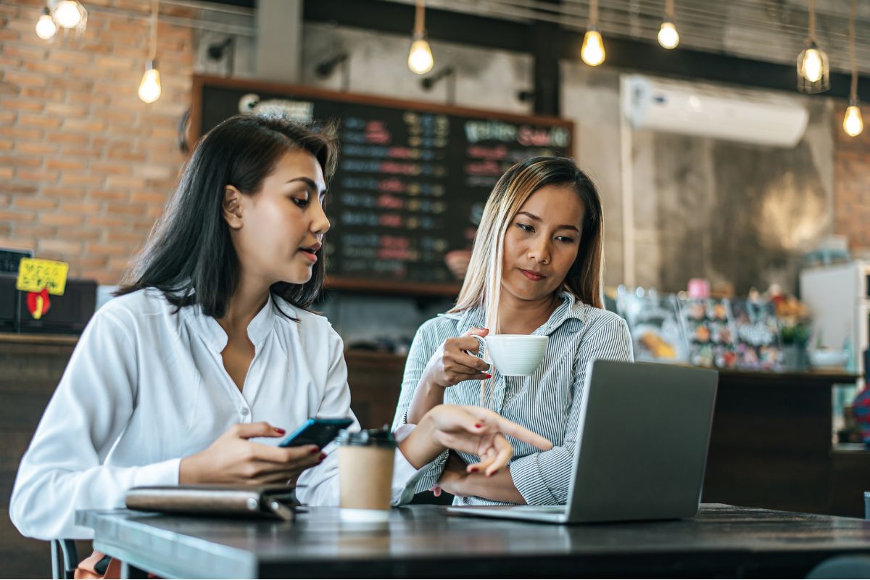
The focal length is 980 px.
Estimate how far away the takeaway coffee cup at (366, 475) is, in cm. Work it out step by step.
Edges: (366, 429), (366, 523)
True span ≈ 12.9 cm
Span in pixels = 523 - 429 = 94 px
Depth = focal length * true span / span in pixels = 980 * 12.9 / 94 = 134.5 cm
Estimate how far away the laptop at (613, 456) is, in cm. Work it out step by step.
Edges: (448, 512), (717, 372)
True span ≈ 43.8 cm
Span in pixels = sqrt((717 - 448)^2 + (512 - 372)^2) = 303 px
Depth = focal length * true span / span in pixels = 980 * 43.8 / 303 = 141.7 cm
